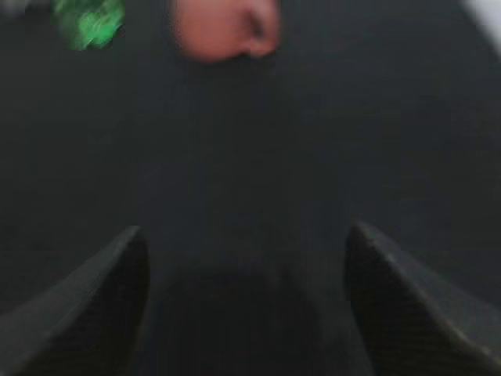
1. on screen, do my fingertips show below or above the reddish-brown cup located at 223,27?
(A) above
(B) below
B
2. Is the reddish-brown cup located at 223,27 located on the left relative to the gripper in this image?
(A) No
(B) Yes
B
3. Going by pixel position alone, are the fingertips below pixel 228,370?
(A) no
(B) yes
A
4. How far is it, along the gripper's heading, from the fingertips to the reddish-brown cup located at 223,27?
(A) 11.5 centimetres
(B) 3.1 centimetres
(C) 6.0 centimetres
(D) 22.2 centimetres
D
